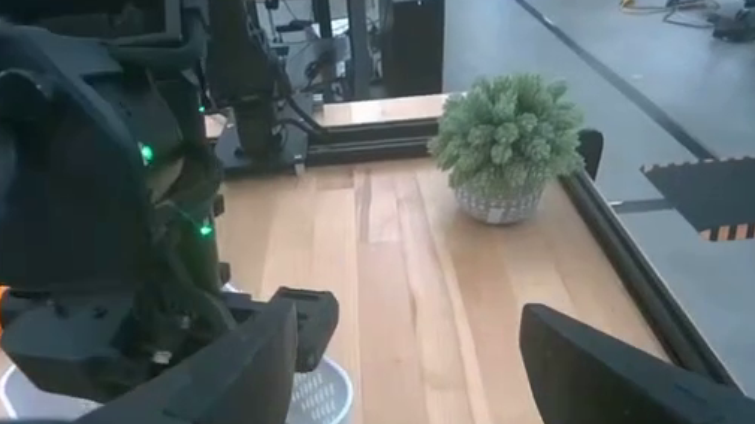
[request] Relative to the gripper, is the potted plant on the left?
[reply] No
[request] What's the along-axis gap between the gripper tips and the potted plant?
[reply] Roughly 351 millimetres.
